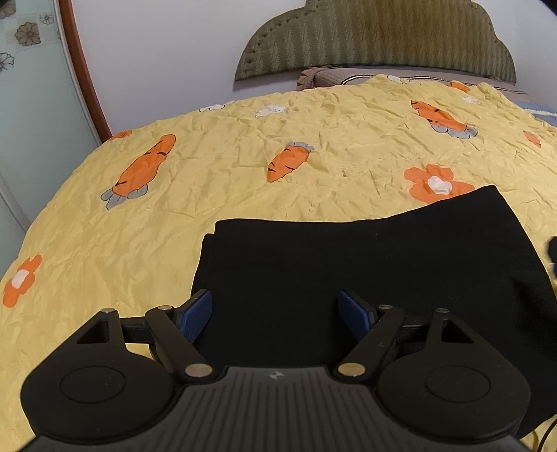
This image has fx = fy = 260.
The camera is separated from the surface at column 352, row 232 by 214 mm.
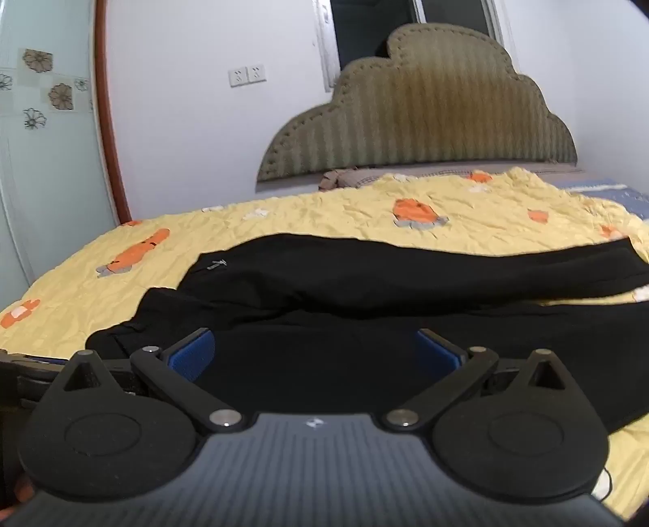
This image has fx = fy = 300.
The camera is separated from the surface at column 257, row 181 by 1422 mm.
